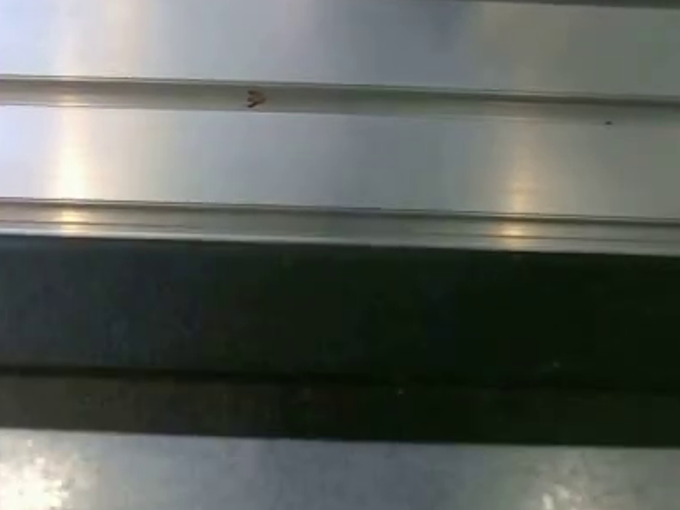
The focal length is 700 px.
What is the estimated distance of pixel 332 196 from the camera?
227mm

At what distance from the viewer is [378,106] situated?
9.08 inches

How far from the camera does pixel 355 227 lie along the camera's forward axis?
226mm

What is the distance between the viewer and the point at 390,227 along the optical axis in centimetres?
22.7

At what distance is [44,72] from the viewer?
0.709ft

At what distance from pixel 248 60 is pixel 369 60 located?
3.9cm

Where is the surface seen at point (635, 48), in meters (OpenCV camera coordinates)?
(0.095, -0.067, 0.241)

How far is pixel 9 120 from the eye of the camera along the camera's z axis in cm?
21.4

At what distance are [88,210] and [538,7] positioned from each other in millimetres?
160

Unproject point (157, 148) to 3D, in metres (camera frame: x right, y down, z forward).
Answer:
(-0.059, -0.034, 0.221)

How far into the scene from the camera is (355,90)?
229 millimetres

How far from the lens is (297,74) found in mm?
227

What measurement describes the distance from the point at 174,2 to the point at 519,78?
114 mm

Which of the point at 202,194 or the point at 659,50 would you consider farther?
the point at 659,50

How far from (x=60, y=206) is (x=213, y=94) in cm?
6.1

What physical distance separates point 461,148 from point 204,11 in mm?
94

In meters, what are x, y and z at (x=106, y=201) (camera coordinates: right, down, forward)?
(-0.075, -0.017, 0.217)

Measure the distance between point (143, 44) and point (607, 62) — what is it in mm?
150

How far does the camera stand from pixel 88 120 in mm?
218
